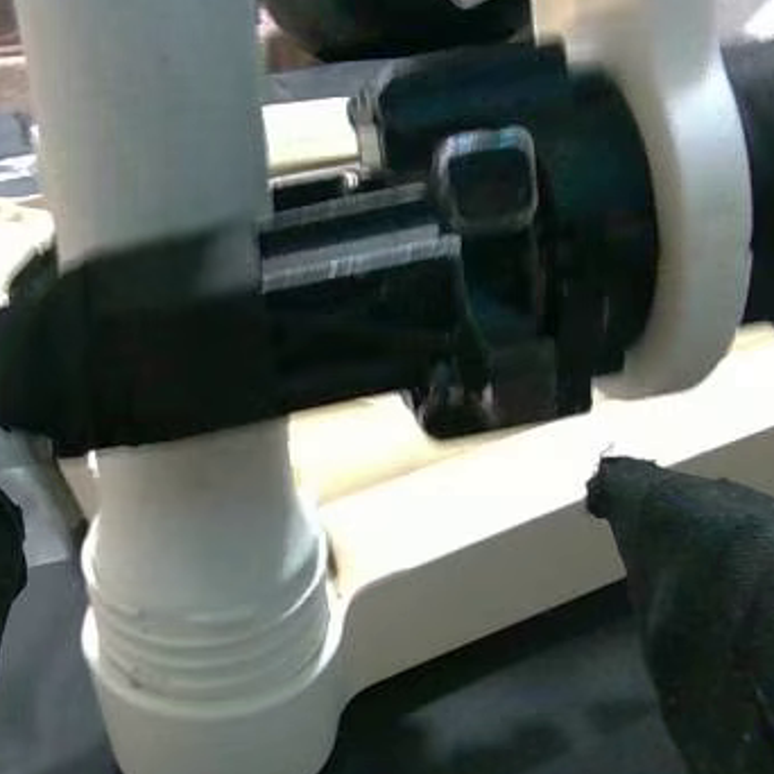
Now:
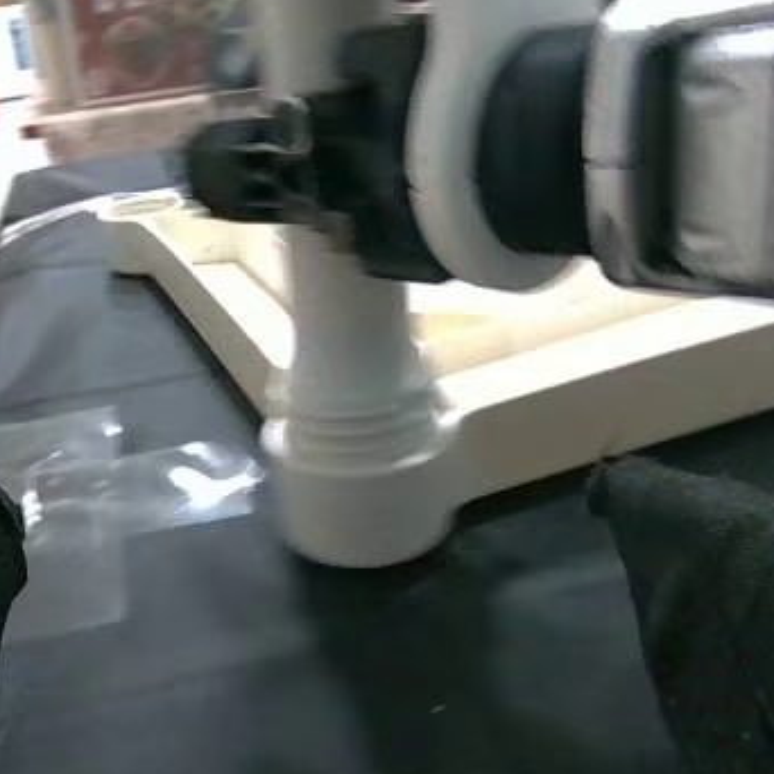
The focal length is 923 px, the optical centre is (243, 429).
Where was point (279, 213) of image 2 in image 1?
moved
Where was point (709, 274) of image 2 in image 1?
moved
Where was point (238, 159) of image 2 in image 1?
moved
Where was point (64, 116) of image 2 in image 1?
out of view
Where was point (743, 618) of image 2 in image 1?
on the gripper
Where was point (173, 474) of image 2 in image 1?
out of view
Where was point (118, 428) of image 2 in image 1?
out of view
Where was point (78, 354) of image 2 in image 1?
out of view
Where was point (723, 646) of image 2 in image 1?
on the gripper
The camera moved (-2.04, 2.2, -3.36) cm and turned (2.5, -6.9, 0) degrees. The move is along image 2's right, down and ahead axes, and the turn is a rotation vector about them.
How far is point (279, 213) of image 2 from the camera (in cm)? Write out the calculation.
Match in image 1: it moved, so can't triangulate
Estimated depth: about 21.6 cm
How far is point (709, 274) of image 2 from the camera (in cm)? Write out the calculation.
Match in image 1: it moved, so can't triangulate
Estimated depth: about 14.3 cm
